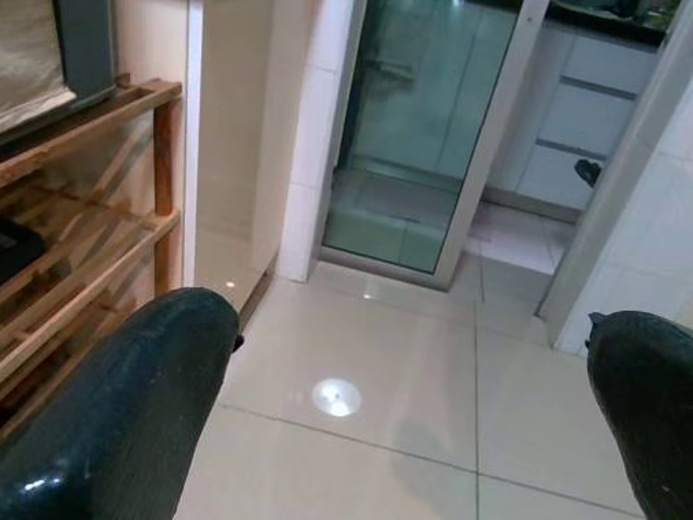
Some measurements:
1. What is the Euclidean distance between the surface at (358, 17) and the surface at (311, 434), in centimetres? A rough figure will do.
83
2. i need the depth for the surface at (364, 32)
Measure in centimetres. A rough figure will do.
127
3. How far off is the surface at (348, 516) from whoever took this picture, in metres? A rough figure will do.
0.90
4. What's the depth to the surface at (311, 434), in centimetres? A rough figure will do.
102
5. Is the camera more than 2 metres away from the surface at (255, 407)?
No.
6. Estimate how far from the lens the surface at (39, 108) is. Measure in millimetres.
495
